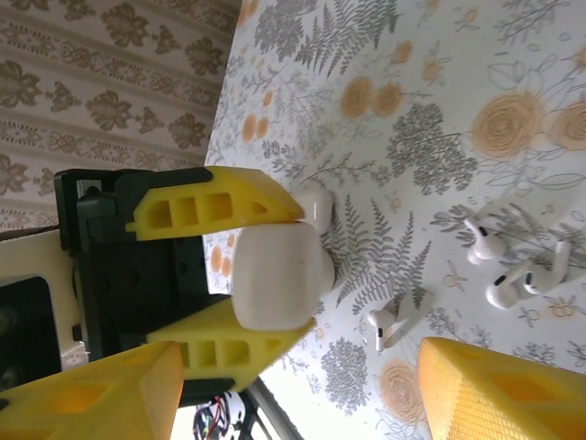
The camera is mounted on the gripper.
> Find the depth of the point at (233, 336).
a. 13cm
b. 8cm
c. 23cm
a
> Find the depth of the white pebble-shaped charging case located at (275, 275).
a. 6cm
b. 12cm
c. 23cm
b
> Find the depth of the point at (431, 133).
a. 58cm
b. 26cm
b
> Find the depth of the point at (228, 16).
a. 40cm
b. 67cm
b
